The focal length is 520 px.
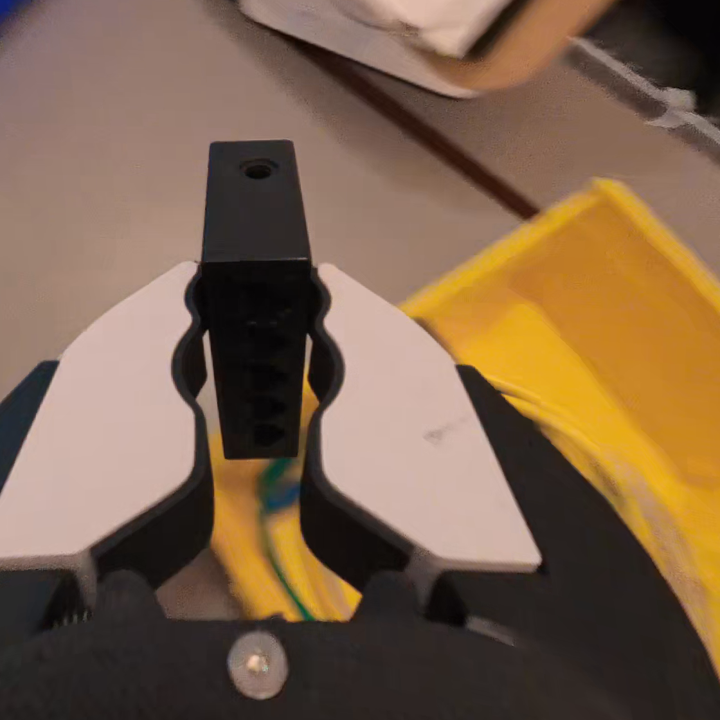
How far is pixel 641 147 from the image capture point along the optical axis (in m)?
0.49

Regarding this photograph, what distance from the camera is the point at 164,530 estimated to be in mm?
68

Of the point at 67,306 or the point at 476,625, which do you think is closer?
the point at 476,625

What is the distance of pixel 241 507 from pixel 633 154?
1.453 feet

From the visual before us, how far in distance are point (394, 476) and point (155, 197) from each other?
33.7cm

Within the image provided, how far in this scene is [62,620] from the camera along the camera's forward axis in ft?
0.19

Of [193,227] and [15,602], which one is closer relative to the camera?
[15,602]

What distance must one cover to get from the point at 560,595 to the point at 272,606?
0.735ft

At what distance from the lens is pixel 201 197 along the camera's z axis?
1.179 ft

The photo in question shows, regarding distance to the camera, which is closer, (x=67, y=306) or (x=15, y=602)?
(x=15, y=602)

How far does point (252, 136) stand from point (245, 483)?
261 mm

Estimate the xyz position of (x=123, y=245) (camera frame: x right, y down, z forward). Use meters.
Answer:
(-0.167, -0.080, 0.330)

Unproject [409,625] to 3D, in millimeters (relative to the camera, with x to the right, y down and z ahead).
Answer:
(4, 27, 59)

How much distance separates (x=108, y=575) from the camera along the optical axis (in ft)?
0.20

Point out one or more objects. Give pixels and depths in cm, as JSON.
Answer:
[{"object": "yellow bin", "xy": [643, 387], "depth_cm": 39.0}, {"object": "black switch", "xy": [256, 220], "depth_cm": 11.3}]

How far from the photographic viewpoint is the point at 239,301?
0.375 feet

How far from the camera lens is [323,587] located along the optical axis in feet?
1.03

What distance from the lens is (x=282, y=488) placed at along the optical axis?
30.5 cm
